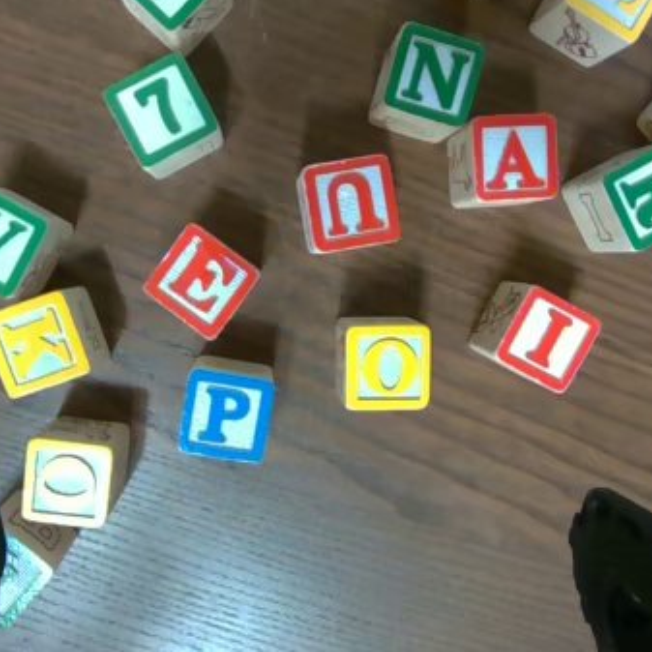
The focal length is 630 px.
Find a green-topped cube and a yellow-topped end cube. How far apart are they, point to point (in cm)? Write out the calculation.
Green-topped cube: at (155, 101), depth ≈ 20.9 cm
Yellow-topped end cube: at (384, 343), depth ≈ 21.8 cm
Difference in the image plane ≈ 11.2 cm
Depth difference = 21.8 - 20.9 = 0.9 cm
Total distance = √(difference in the image plane² + depth difference²) = √(11.2² + 0.9²) = 11.2 cm
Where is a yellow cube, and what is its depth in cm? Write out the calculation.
Location: (43, 333)
Opposite edges: (31, 299), (61, 384)
Size in pixels = √((61 - 31)² + (384 - 299)²) = 90 px
Physical size ≈ 3.1 cm
Distance from the camera = focal length × physical size / size in pixels = 630 × 3.1 / 90 = 21.7 cm
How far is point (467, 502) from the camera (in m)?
0.26
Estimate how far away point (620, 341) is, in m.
0.25
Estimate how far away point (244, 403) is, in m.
0.22
